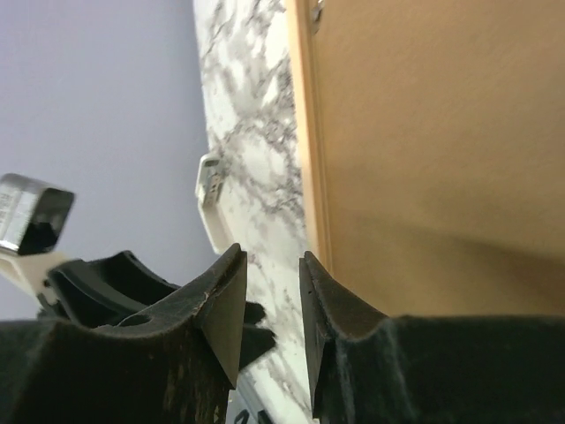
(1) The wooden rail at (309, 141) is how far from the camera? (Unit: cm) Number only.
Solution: 24.1
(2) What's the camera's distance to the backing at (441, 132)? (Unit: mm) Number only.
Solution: 153
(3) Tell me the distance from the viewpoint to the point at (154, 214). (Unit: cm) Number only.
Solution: 57.5
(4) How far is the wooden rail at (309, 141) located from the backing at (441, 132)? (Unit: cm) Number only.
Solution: 10.3
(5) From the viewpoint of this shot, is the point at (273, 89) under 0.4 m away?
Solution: Yes
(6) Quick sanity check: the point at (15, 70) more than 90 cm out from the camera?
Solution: No
